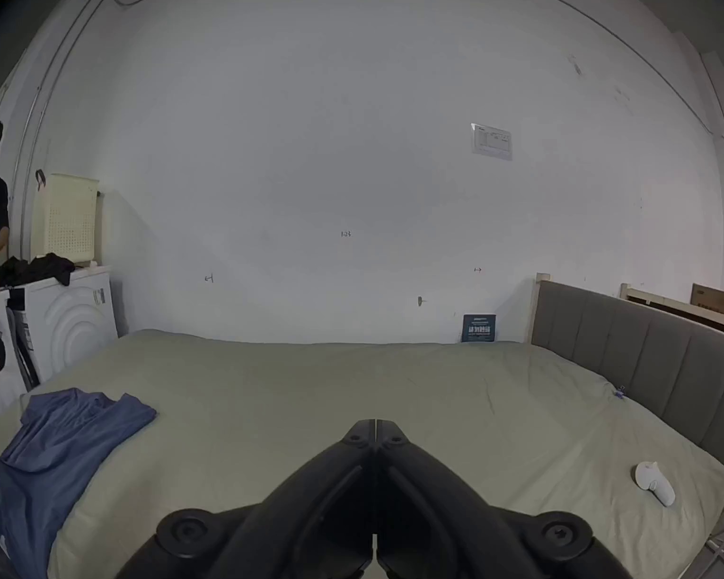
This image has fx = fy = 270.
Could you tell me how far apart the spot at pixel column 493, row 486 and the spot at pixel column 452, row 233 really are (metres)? 1.001m
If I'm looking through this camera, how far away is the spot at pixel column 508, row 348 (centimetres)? 104.1cm
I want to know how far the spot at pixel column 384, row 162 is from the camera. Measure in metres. 1.082m
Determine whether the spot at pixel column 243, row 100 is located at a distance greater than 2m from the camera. No
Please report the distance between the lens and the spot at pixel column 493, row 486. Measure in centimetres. 35.8cm
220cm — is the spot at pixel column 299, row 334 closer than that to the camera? Yes
